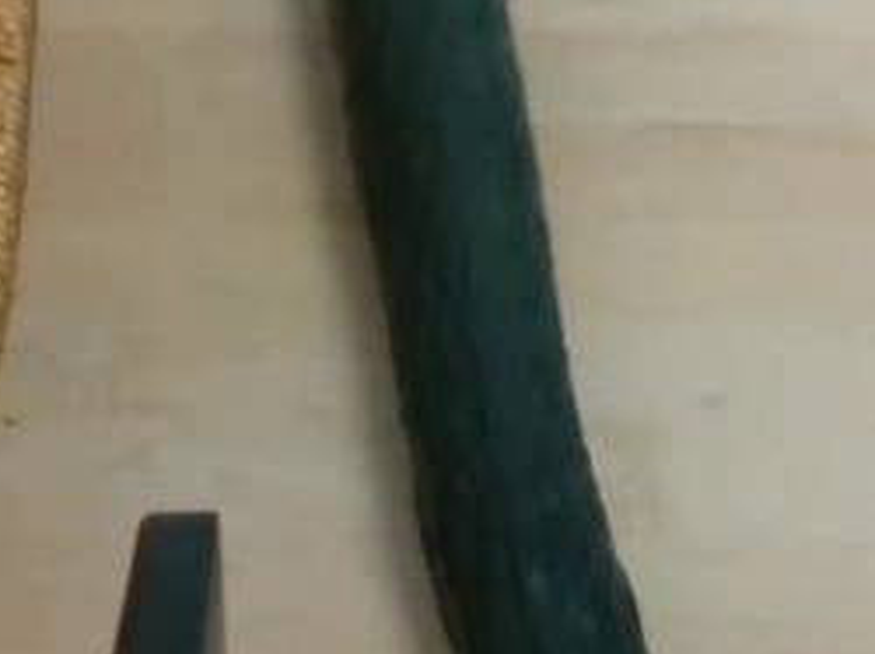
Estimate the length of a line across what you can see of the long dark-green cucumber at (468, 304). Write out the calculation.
Actual span ≈ 3.4 cm
Opposite edges: (386, 322), (554, 287)
Span in pixels = sqrt((554 - 386)^2 + (322 - 287)^2) = 172 px
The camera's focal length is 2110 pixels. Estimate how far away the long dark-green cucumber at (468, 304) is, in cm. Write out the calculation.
Distance from the camera = focal length * actual span / span in pixels = 2110 * 3.4 / 172 = 41.7 cm
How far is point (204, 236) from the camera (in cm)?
45.0
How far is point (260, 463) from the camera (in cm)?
42.4
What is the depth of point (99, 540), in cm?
41.6
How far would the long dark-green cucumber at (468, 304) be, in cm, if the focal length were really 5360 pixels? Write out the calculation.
Distance from the camera = focal length * actual span / span in pixels = 5360 * 3.4 / 172 = 106.0 cm
